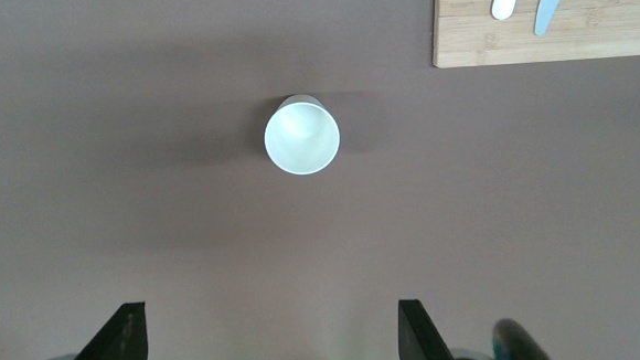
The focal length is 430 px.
Q1. Judging by the image, how wide do you think the cup located at 301,136 is? Round it. Say it as you would aloud.
A1. Three inches

Q2. Please tell me the depth of the cup located at 301,136 as seen from the camera. Round it. Say it as you would aloud.
A2. Nineteen inches

